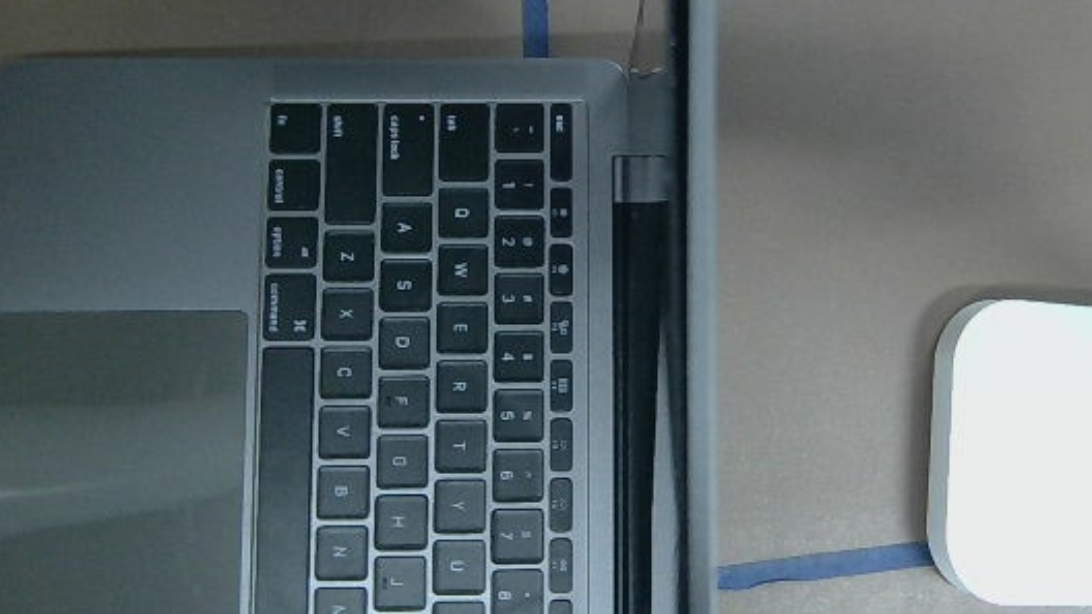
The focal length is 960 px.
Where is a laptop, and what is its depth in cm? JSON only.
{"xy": [344, 335], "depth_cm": 33.3}
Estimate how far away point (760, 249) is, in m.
0.377
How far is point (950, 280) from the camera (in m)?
0.396
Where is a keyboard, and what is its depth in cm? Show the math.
Position in the image: (418, 602)
Edges: (258, 418), (583, 420)
Span in pixels = sqrt((583 - 258)^2 + (420 - 418)^2) = 325 px
Real span: about 11.1 cm
Depth = focal length * real span / span in pixels = 960 * 11.1 / 325 = 32.8 cm
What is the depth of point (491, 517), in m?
0.336
